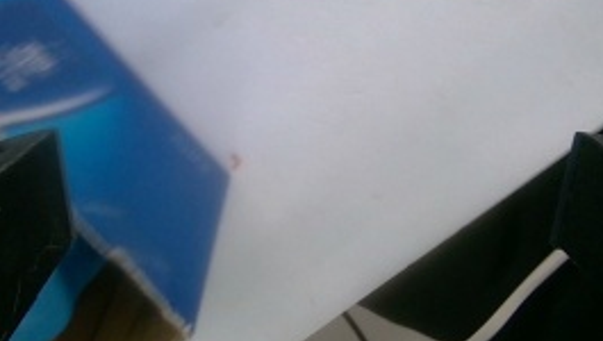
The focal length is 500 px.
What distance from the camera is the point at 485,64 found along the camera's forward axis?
1.067ft

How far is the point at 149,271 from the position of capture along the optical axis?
0.608ft

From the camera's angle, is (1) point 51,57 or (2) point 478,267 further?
(2) point 478,267

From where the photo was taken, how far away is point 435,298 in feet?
1.631

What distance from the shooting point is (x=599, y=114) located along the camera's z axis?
34.4cm

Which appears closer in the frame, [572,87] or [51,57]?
[51,57]

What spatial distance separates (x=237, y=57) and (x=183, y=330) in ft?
0.593

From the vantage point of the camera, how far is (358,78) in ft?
1.057

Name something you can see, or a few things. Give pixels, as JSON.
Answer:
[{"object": "light-blue bottle", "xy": [35, 312]}]

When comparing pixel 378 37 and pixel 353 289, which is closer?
pixel 378 37

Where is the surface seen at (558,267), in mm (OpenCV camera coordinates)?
(235, 88, 481)

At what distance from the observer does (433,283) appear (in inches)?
19.25

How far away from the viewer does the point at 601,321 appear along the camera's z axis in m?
0.457

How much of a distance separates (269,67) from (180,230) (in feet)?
0.437

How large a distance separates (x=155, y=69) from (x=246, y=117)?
0.220ft

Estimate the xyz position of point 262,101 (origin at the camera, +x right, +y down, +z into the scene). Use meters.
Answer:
(-0.026, -0.046, 0.323)

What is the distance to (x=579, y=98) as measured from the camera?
1.110 feet

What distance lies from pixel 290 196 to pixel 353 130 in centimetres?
6.4
